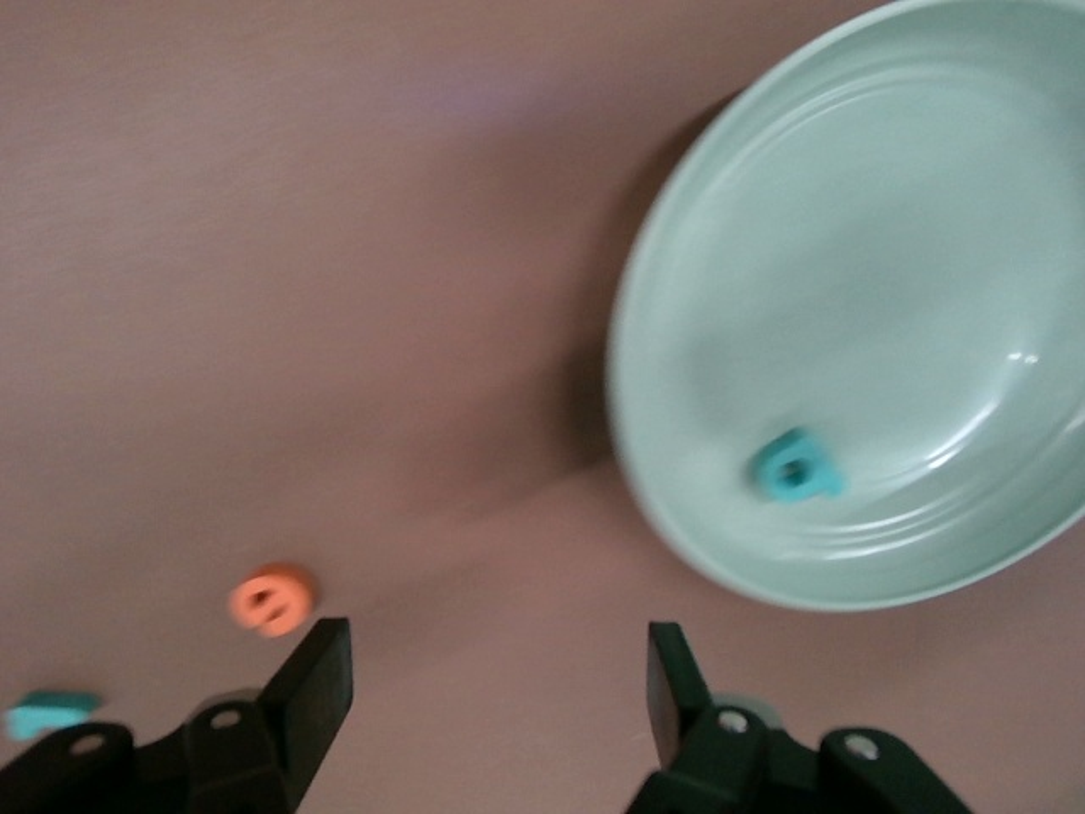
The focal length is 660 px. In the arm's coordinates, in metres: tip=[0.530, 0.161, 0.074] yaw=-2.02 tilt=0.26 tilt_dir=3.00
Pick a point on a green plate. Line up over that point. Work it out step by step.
Green plate: pixel (680, 426)
Where the gripper would land: (496, 498)
Offset right in the picture ≈ 0.063 m
Offset up in the picture ≈ 0.029 m
Picture right, in the arm's axes = (cos(yaw), sin(yaw)) = (cos(-2.02), sin(-2.02)) = (-0.434, -0.901)
Picture up, in the arm's axes = (-sin(yaw), cos(yaw)) = (0.901, -0.434)
Move = offset right × picture right + offset up × picture up = 0.063 × (-0.434, -0.901) + 0.029 × (0.901, -0.434) = (-0.001, -0.069) m
Target = tip + move = (0.530, 0.161) + (-0.001, -0.069) = (0.529, 0.092) m
Distance to move = √((-0.001)² + (-0.069)²) = 0.069 m
Lined up already (within 0.02 m)? 0.069 ≥ 0.02, so no
